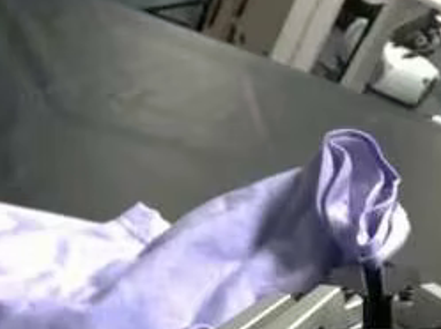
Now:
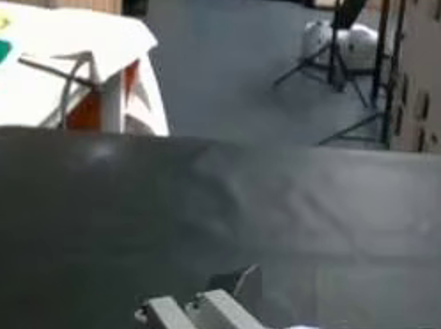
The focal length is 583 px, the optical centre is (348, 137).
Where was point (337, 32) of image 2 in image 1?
out of view
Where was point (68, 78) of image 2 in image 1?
out of view
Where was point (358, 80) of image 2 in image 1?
out of view
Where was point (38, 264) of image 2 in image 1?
out of view
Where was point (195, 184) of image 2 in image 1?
out of view
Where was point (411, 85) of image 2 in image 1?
out of view
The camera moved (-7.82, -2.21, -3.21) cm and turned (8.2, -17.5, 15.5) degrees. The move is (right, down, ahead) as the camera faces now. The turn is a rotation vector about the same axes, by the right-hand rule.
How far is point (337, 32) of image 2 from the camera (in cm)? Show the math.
In image 1: out of view, so can't triangulate
Estimated depth ≈ 358.8 cm
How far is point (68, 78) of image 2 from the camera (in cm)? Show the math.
In image 1: out of view, so can't triangulate
Estimated depth ≈ 74.5 cm
